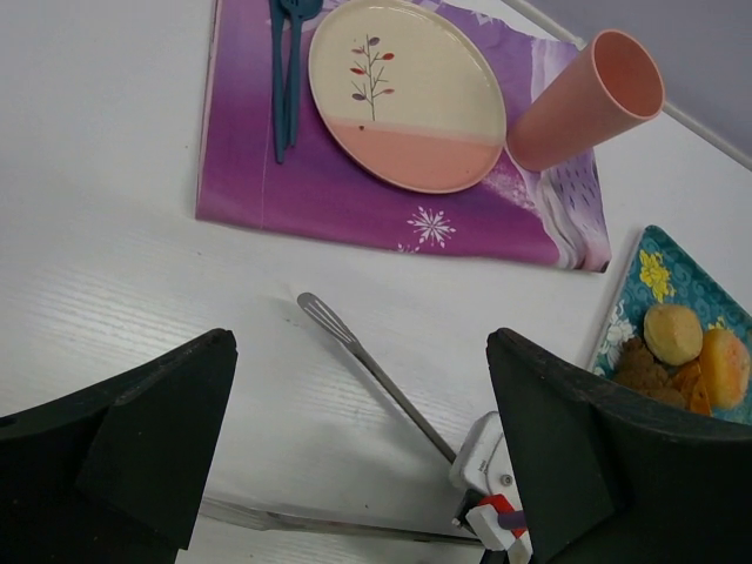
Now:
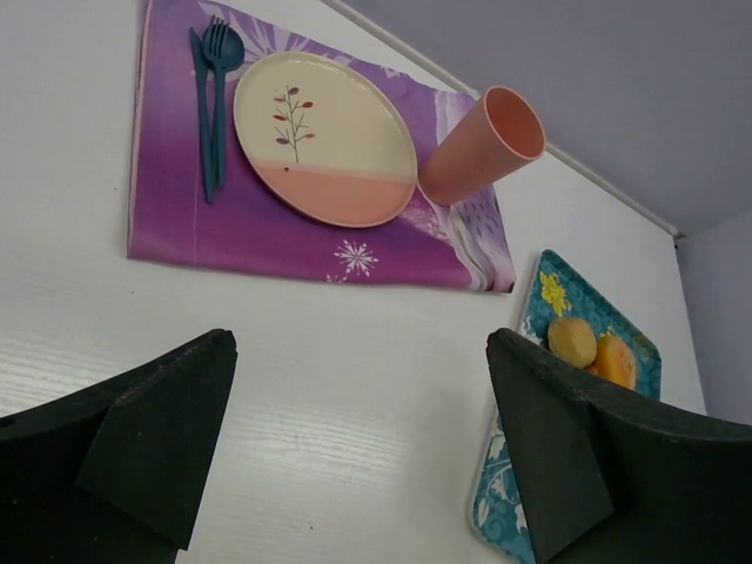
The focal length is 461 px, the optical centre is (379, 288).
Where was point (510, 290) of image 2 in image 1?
[603, 270]
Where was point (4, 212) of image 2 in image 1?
[82, 169]
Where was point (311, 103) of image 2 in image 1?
[392, 55]
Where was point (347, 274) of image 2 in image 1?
[420, 244]
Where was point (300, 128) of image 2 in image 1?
[378, 83]
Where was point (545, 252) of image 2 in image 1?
[649, 227]
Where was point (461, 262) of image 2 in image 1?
[548, 236]
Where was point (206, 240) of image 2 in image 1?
[274, 202]
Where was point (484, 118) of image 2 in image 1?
[591, 69]
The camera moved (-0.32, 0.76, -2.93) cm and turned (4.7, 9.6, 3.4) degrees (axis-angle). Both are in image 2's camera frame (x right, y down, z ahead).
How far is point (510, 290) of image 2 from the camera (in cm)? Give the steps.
Same point in image 1: (603, 270)
Lens distortion: small
With the camera's turn undone = (603, 270) rotated by (-4.7, -9.6, -3.4) degrees = (514, 298)
Shift in y = 298 − 290 = 8 px, too small to triangulate
Depth by eye ≈ 54.3 cm
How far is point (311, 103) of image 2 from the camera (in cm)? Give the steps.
Same point in image 1: (392, 55)
Lens distortion: small
With the camera's turn undone = (392, 55) rotated by (-4.7, -9.6, -3.4) degrees = (303, 100)
Shift in x = 303 − 311 = -8 px, too small to triangulate
Depth by eye ≈ 48.1 cm
